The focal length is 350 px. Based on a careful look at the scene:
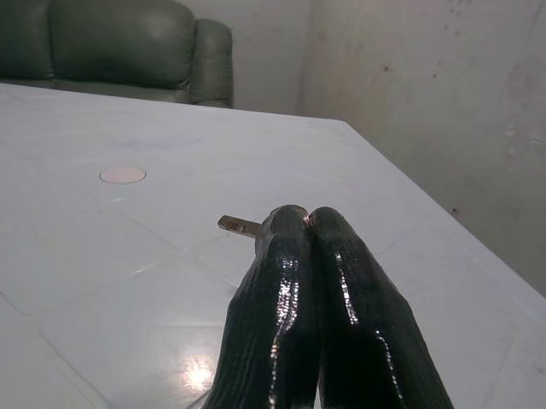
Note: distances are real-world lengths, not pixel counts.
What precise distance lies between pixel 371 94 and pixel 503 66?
1.328 feet

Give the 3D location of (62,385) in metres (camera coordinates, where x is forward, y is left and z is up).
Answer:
(0.181, 0.109, -0.096)

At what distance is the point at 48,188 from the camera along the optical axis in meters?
0.36

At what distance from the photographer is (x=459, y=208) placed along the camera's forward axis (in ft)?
1.93

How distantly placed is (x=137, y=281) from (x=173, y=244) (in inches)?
2.09

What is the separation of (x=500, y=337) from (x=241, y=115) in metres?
0.70

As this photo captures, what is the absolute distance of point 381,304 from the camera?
0.06m

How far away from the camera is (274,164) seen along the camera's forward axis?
0.51m

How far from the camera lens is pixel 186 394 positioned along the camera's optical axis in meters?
0.18

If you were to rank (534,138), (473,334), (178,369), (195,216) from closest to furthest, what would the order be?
(178,369), (473,334), (195,216), (534,138)

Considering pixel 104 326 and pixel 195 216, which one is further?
pixel 195 216

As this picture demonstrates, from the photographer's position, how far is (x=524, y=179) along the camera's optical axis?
47.1cm

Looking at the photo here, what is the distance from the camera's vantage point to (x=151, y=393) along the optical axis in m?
0.18

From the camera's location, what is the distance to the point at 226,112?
851 millimetres

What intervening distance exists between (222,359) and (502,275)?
0.35 meters

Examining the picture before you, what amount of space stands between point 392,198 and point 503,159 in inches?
7.84

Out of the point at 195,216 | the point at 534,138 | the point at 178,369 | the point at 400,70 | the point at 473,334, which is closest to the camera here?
the point at 178,369

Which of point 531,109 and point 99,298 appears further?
point 531,109

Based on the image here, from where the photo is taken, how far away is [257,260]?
0.07 metres

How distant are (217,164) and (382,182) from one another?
0.769ft

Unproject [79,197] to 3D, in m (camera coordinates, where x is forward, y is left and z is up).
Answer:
(0.353, 0.196, 0.004)

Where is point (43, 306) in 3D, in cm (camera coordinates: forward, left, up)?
(22.5, 14.8, -6.8)

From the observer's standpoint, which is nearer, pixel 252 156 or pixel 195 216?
pixel 195 216
